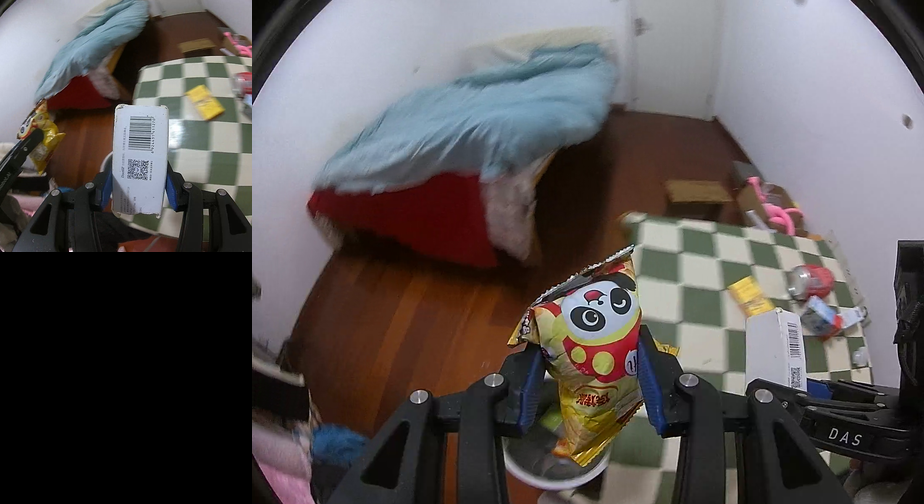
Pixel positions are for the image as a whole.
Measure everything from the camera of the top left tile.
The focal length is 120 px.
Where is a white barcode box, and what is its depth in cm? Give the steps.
Position in the image: (141, 155)
Opposite edges: (112, 159), (167, 162)
Apparent size = √((167 - 112)² + (162 - 159)²) = 55 px
True size ≈ 4.4 cm
Depth = focal length · true size / apparent size = 120 · 4.4 / 55 = 9.6 cm
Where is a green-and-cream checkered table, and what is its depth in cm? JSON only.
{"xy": [207, 164], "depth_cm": 22.5}
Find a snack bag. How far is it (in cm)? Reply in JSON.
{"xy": [50, 138], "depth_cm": 13.3}
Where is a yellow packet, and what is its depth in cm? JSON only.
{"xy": [205, 103], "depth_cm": 25.9}
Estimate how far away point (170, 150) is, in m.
0.278
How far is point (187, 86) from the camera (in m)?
0.312
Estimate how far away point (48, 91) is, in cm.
89.4
